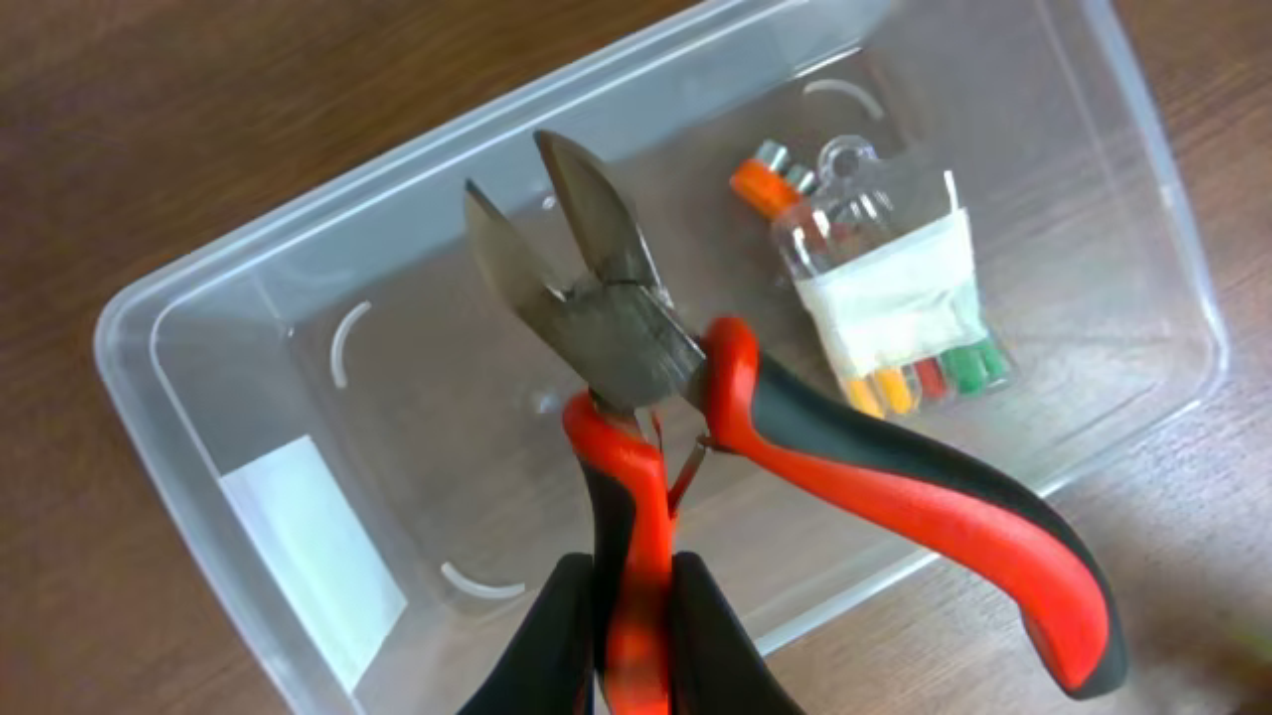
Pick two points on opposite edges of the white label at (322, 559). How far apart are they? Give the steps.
Real size ≈ 8.0 cm
Opposite edges: (262, 458), (376, 651)
Size in pixels = √((376 - 262)² + (651 - 458)²) = 224 px
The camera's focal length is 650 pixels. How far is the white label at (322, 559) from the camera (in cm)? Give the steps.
Depth = focal length × real size / size in pixels = 650 × 8.0 / 224 = 23.2 cm
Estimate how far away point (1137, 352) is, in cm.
32.1
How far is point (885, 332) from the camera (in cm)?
25.5
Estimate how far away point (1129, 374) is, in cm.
32.2
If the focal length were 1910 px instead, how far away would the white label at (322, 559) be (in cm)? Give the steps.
Depth = focal length × real size / size in pixels = 1910 × 8.0 / 224 = 68.2 cm
